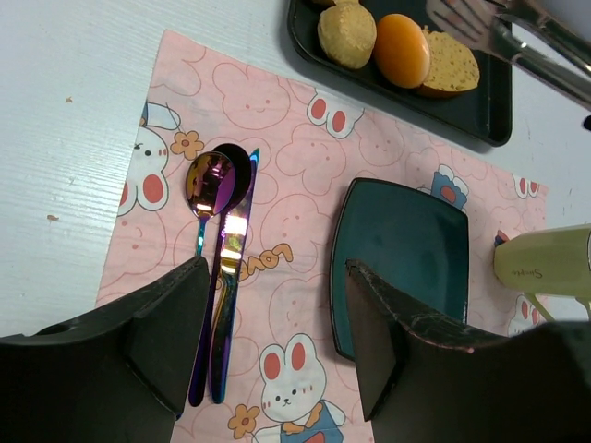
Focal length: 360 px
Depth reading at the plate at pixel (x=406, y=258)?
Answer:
It's roughly 37.8 cm from the lens.
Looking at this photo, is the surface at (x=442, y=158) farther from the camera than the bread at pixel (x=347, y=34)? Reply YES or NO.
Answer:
YES
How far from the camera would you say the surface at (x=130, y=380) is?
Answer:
It's roughly 7.8 cm from the lens.
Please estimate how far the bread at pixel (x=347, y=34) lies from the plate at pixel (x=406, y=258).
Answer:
Roughly 23.3 cm.
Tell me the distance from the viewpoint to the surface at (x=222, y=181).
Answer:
Somewhere near 28.7 cm.
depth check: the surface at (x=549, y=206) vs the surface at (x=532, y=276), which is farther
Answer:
The surface at (x=549, y=206) is further.
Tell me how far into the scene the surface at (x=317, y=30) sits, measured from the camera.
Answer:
About 38.1 cm from the camera.
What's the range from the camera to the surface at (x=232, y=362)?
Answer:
Roughly 29.7 cm from the viewpoint.
